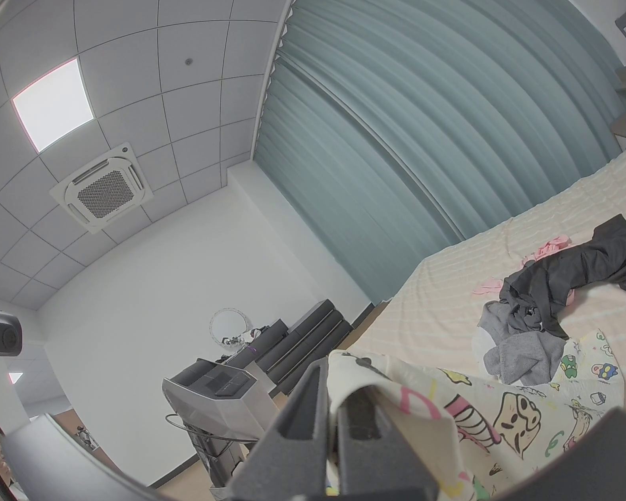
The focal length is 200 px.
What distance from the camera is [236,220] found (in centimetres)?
301.7

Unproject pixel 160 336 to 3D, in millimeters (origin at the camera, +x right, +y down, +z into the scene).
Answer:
(-1947, 1076, 2138)

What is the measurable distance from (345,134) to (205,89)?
1476 millimetres

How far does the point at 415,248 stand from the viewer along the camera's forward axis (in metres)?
1.793

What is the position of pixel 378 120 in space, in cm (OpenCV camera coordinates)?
(50.3, -102.1, 140.2)

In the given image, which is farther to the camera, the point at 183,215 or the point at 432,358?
the point at 183,215

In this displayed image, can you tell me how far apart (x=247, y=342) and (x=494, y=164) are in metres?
2.790

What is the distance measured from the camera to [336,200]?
2.252m

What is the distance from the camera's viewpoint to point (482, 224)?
1211 mm

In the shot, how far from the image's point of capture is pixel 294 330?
2.316 metres

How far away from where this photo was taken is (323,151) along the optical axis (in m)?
1.997

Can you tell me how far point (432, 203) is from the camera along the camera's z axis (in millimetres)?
1446

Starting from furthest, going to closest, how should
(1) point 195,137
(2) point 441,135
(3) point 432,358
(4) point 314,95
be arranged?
(1) point 195,137, (4) point 314,95, (2) point 441,135, (3) point 432,358

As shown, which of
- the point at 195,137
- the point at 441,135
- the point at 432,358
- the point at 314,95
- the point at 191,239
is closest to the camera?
the point at 432,358

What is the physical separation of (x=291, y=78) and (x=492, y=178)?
2.026 m

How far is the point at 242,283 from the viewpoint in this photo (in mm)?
2700

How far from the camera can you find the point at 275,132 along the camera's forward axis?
236.5cm

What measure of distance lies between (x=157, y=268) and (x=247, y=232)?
54.33 inches

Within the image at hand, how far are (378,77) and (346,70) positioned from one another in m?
0.302

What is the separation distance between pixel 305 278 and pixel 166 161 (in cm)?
228.3

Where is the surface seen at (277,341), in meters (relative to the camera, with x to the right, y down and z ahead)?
(-0.410, 1.029, 2.210)

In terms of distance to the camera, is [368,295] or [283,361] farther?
[368,295]

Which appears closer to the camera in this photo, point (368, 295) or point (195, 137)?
point (195, 137)
